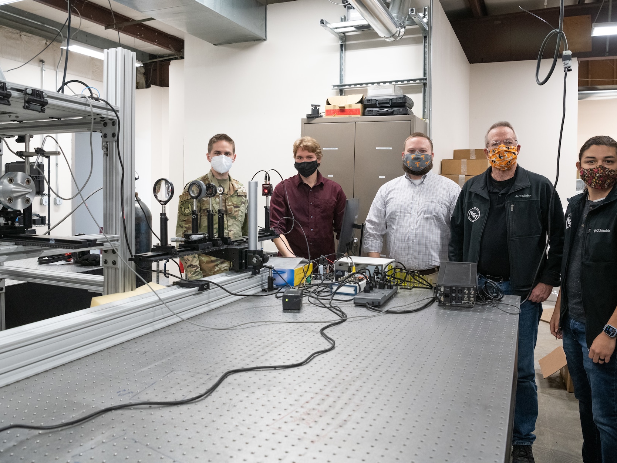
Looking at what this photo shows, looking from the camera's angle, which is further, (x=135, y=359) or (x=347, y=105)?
(x=347, y=105)

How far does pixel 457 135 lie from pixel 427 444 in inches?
188

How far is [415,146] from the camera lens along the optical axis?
2.61m

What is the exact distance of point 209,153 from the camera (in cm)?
283

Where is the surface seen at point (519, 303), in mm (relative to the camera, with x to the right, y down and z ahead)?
(839, 285, 1846)

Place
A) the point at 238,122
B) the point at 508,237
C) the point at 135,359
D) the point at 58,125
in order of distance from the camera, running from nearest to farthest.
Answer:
the point at 135,359 < the point at 58,125 < the point at 508,237 < the point at 238,122

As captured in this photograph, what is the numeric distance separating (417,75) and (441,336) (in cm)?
324

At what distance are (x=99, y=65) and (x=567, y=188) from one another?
710cm

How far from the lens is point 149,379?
1051 mm

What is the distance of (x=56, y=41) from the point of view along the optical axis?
6.70 metres

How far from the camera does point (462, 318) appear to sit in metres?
1.61

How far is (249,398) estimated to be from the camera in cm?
96

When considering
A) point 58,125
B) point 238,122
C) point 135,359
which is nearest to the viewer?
point 135,359

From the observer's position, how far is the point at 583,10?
5264 mm

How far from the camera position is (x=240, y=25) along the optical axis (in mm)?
4382

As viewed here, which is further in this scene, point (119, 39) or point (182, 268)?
point (119, 39)

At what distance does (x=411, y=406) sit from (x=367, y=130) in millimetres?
3097

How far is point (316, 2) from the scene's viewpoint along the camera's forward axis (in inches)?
179

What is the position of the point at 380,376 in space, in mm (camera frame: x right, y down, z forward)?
(168, 340, 1091)

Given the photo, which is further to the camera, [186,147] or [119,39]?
[119,39]

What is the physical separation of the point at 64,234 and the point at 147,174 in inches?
67.4

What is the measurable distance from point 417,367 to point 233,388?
1.49 ft

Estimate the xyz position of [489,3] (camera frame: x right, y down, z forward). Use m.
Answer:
(2.13, -2.67, 5.46)
